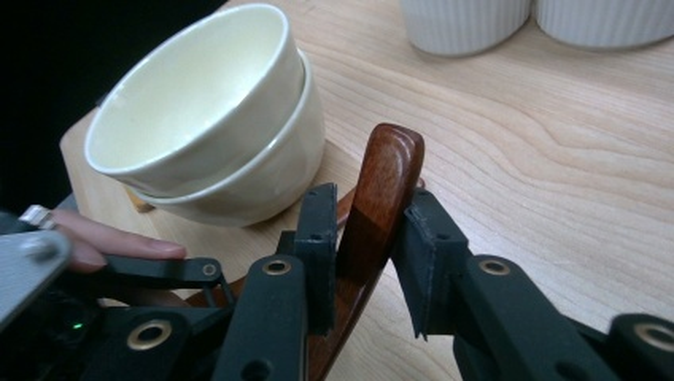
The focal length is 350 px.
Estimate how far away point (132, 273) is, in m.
0.130
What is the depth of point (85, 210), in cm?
30.9
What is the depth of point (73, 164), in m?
0.364
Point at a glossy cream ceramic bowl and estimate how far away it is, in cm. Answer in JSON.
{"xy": [194, 110], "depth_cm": 22.6}
